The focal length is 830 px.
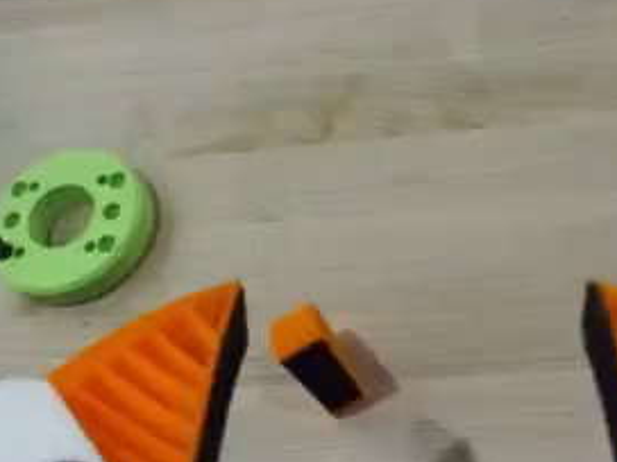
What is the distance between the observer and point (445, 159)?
43.7 centimetres

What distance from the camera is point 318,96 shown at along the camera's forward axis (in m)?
0.477

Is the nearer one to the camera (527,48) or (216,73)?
(527,48)

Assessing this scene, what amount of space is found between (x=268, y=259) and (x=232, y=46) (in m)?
0.148

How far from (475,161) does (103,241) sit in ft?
0.653

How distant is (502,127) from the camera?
1.431 feet

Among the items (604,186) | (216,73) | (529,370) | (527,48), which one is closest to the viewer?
(529,370)

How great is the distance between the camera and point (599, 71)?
436mm

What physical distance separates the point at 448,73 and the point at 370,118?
0.166 ft

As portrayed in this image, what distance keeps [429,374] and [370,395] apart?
30 millimetres

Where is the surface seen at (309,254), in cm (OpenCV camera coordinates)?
(0.1, 1.2, 43.3)

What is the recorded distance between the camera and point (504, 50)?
459 millimetres

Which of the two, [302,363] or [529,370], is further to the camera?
[529,370]

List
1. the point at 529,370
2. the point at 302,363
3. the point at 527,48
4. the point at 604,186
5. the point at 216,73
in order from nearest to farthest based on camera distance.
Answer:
the point at 302,363 → the point at 529,370 → the point at 604,186 → the point at 527,48 → the point at 216,73

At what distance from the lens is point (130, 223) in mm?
445

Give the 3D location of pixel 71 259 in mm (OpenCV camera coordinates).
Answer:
(-121, 15, 445)

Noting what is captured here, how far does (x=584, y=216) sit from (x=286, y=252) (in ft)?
0.503

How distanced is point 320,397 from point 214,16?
0.272 meters

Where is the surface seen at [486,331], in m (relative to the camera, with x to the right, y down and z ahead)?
(0.085, 0.048, 0.388)

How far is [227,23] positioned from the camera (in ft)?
1.708

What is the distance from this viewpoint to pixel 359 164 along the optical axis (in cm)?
45.0

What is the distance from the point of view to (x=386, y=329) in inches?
15.84

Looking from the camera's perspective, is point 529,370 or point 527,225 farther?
point 527,225
